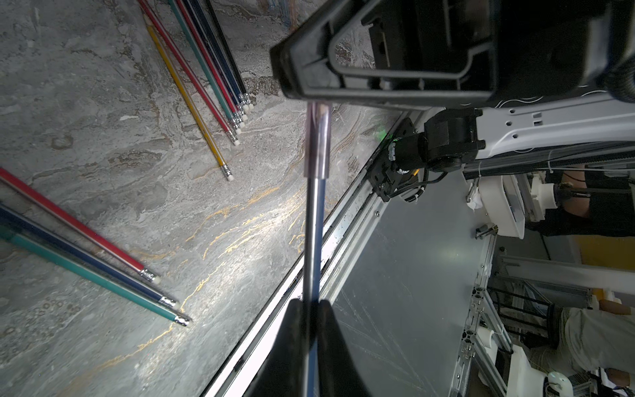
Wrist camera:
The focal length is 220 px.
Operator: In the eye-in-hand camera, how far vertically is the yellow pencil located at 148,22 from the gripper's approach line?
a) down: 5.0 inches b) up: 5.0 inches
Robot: b)
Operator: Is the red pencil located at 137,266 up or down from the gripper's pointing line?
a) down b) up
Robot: a)
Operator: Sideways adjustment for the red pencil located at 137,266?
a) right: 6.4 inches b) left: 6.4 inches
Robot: b)
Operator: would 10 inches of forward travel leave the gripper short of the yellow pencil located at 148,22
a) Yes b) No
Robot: b)
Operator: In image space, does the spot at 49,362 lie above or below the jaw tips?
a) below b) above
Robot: a)
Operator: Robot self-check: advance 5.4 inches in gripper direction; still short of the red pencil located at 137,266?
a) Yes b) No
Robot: b)
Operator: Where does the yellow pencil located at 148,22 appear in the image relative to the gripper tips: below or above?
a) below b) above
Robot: b)
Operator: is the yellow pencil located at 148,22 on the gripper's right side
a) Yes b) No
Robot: b)
